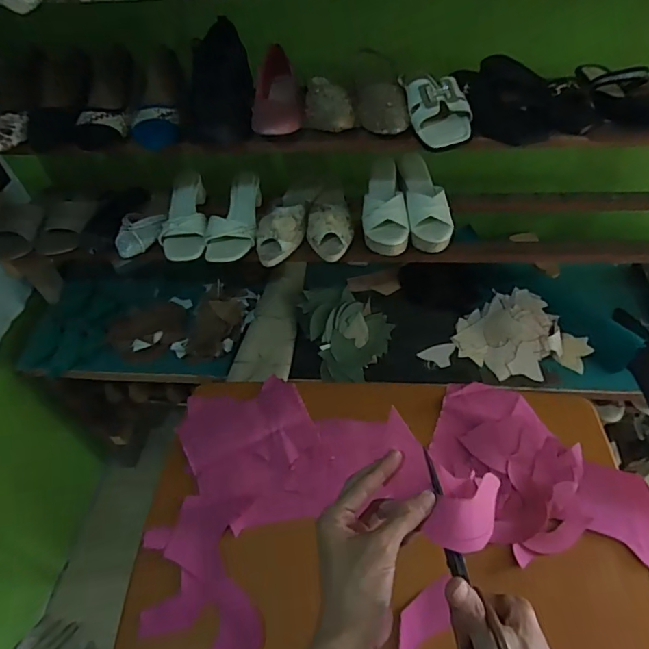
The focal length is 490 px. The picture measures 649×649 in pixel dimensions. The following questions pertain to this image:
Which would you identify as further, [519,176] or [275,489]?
[519,176]

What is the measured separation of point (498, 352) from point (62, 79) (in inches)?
36.92

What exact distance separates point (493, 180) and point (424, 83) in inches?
22.50

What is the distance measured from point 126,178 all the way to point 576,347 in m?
1.07

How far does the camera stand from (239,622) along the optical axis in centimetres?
68.8

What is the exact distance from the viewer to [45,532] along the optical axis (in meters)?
1.30

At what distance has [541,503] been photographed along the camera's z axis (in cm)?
74.9

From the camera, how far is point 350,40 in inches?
33.77

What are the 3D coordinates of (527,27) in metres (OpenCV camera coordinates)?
(0.360, -0.528, 0.876)

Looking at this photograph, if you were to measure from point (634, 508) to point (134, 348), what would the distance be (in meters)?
0.97

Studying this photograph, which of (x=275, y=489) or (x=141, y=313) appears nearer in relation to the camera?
(x=275, y=489)

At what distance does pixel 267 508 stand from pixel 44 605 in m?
0.96

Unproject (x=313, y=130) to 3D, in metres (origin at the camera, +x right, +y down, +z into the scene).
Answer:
(-0.017, -0.303, 0.770)

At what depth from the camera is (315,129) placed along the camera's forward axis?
0.76 metres

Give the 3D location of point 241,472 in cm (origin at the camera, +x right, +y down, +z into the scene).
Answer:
(-13.4, 23.9, 79.8)

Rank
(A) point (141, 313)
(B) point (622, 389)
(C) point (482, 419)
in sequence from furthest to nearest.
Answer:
(A) point (141, 313), (B) point (622, 389), (C) point (482, 419)

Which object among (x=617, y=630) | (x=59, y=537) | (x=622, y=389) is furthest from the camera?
(x=59, y=537)

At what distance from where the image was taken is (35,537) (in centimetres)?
127.5

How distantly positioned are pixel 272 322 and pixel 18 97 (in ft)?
1.94

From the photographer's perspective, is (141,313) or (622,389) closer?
(622,389)

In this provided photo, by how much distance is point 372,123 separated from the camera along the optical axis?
74.7 cm

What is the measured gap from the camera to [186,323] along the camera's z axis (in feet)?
3.72

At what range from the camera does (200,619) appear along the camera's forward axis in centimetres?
69.3
